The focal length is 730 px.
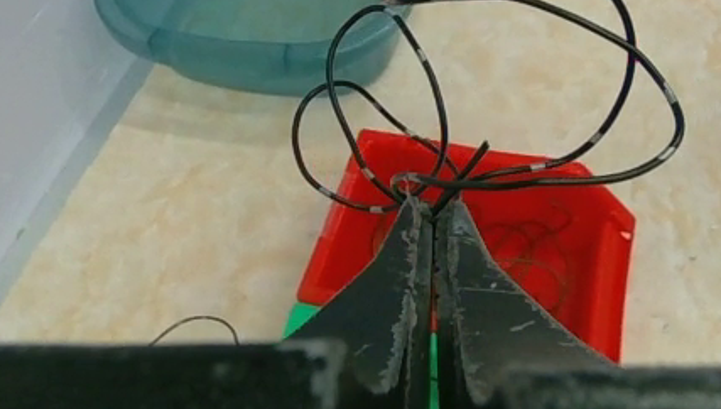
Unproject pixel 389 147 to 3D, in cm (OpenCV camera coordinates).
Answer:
(1.9, -3.6, 45.5)

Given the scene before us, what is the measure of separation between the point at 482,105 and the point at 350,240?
0.593 ft

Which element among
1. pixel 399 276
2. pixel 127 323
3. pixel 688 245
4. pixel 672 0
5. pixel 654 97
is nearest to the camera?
pixel 399 276

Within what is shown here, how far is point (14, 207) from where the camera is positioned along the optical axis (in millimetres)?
564

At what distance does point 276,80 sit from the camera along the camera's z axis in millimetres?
546

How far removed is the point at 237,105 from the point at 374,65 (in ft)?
0.382

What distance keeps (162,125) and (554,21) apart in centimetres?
33.1

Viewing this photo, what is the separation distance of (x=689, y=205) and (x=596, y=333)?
0.469 ft

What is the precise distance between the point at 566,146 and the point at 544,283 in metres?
0.114

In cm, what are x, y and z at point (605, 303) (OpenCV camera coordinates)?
(14.4, 5.8, 42.2)

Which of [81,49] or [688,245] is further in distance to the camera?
[81,49]

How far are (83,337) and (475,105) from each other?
0.316 meters

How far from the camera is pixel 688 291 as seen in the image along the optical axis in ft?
1.502

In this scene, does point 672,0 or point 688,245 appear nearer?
point 688,245

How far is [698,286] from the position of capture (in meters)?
0.458

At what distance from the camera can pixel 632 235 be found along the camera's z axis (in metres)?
0.448

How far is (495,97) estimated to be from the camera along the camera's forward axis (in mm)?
559

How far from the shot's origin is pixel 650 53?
1.834 ft

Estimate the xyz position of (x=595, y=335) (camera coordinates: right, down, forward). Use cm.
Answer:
(13.2, 7.3, 40.6)

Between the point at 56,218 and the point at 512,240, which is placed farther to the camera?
the point at 56,218

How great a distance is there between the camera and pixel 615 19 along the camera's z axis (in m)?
0.583

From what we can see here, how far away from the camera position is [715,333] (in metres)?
0.441

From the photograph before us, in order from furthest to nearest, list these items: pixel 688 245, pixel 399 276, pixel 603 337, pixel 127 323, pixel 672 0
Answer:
pixel 672 0, pixel 127 323, pixel 688 245, pixel 603 337, pixel 399 276
